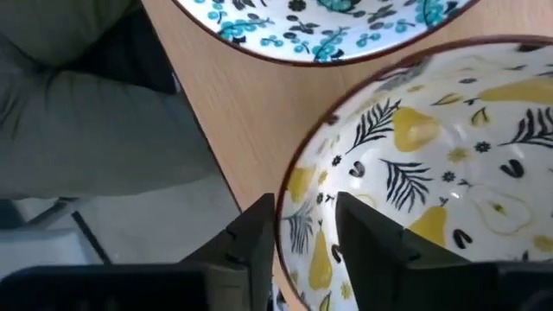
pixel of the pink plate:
pink plate not visible
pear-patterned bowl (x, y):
(449, 174)
